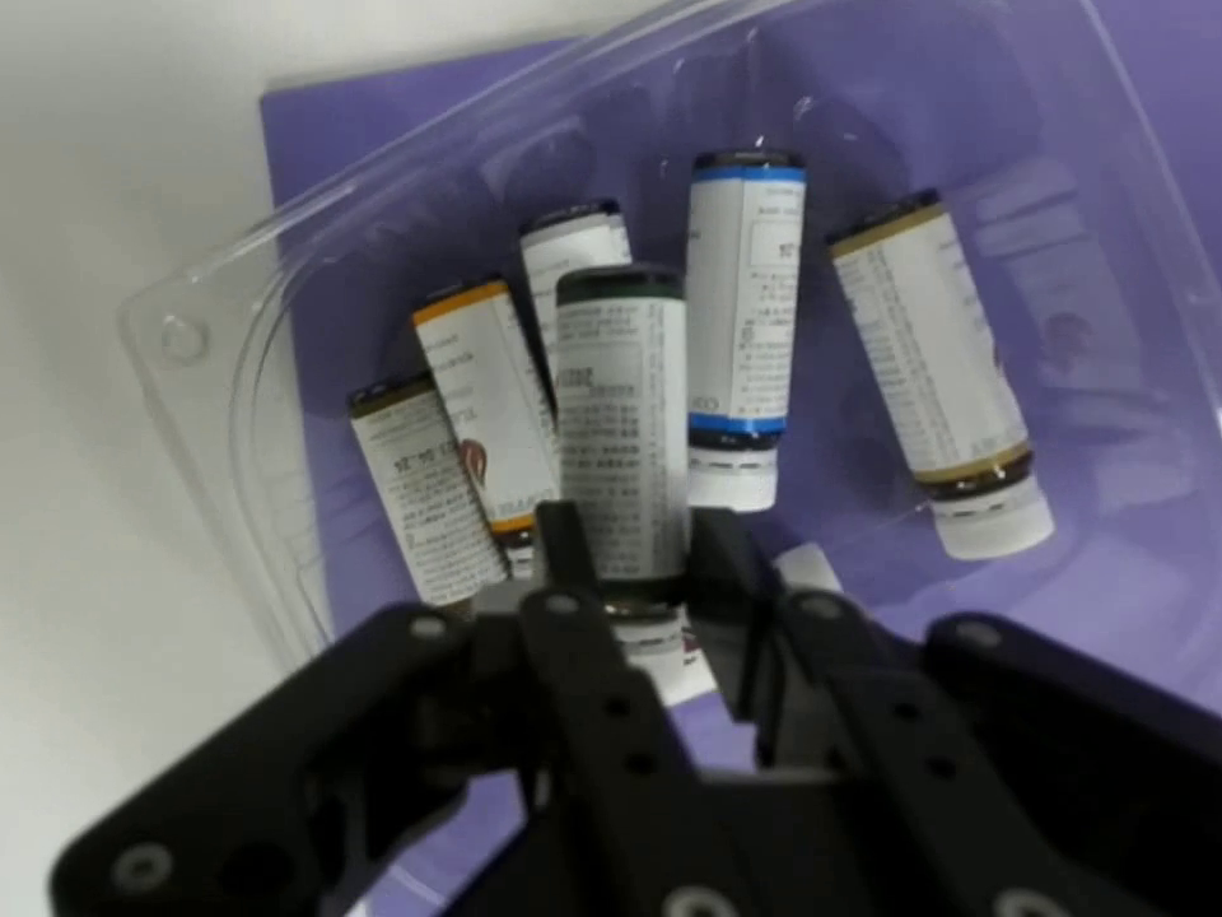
[request] Along its longest axis, how long is the gold-banded bottle seen at (936, 350)?
Options: 4.3 centimetres | 13.2 centimetres | 7.5 centimetres | 23.0 centimetres
[reply] 7.5 centimetres
[request] From this vantage point, how far off is the brown-banded bottle seen at (429, 497)?
Options: 22.2 centimetres | 74.5 centimetres | 40.7 centimetres
[reply] 22.2 centimetres
[request] For the blue-banded bottle seen at (746, 305) and the purple sheet seen at (340, 116), which is farther from the camera?
Options: the purple sheet | the blue-banded bottle
[reply] the purple sheet
[request] The orange-banded bottle seen at (486, 406) is how far from the camera?
Options: 33.5 centimetres | 13.7 centimetres | 21.5 centimetres
[reply] 21.5 centimetres
